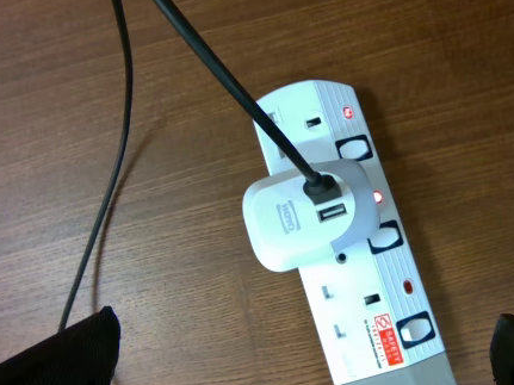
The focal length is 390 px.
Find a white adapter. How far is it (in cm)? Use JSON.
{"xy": [302, 233], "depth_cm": 19.4}
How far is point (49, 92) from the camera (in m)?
0.291
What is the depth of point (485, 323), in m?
0.232
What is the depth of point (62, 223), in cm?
27.6
